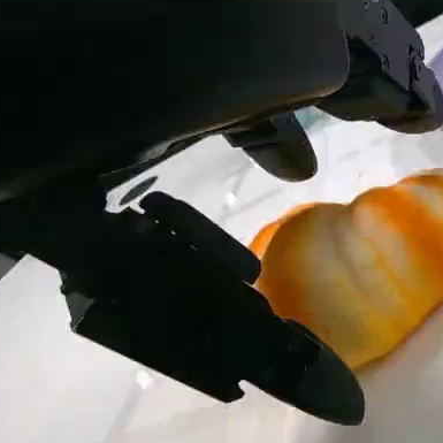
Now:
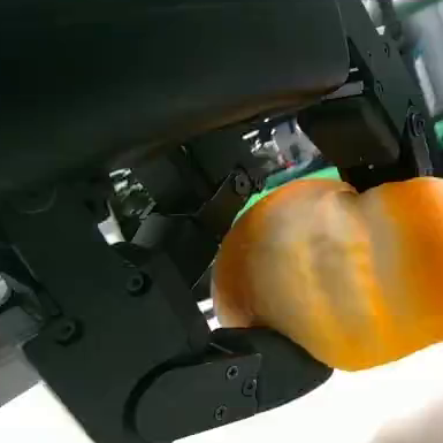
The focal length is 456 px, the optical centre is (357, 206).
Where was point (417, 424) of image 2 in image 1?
hidden
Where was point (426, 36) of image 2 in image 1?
out of view
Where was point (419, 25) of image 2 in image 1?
out of view
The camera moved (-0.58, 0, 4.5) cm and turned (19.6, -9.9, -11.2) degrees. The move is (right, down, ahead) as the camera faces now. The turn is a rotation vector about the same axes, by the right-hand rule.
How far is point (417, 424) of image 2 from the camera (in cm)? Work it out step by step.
Same point in image 1: hidden, so can't triangulate
Estimated depth ≈ 20.0 cm
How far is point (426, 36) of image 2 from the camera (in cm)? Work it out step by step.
Same point in image 1: out of view, so can't triangulate
Estimated depth ≈ 139.1 cm
